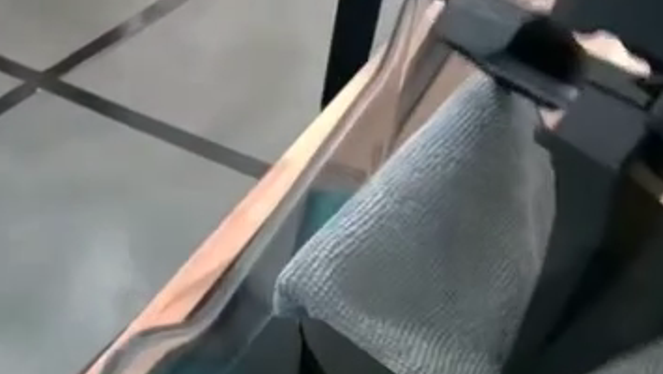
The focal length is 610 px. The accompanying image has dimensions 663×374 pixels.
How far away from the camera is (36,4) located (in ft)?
7.492

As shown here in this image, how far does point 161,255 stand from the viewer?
55.27 inches

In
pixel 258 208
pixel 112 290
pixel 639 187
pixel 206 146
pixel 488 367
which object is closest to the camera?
pixel 639 187

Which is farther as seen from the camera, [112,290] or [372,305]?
[112,290]

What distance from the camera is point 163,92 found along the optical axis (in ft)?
6.313

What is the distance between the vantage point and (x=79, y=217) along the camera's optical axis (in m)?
1.459

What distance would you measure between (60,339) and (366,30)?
1.025 metres

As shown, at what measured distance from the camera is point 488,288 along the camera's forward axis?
0.624 ft

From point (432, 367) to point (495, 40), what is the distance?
97 millimetres

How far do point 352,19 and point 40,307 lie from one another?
3.537 feet

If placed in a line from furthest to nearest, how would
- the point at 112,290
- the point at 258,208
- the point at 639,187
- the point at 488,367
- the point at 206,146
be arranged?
1. the point at 206,146
2. the point at 112,290
3. the point at 258,208
4. the point at 488,367
5. the point at 639,187

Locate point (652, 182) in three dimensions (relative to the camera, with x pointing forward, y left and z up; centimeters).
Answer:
(16.5, -8.1, 0.1)

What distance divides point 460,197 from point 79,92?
1.908m

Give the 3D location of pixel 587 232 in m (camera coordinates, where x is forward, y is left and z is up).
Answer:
(0.166, -0.066, -0.012)

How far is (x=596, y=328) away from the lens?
17.1cm

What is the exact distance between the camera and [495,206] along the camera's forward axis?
0.636ft

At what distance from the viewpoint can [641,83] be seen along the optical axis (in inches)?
6.62

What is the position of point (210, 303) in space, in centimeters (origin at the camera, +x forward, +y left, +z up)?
(23.1, 4.8, -4.6)

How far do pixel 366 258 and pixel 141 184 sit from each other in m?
1.510

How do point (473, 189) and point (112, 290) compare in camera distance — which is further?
point (112, 290)

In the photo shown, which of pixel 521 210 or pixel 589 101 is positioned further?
pixel 521 210

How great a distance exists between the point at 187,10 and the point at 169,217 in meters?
1.164

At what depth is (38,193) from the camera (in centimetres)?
150.3
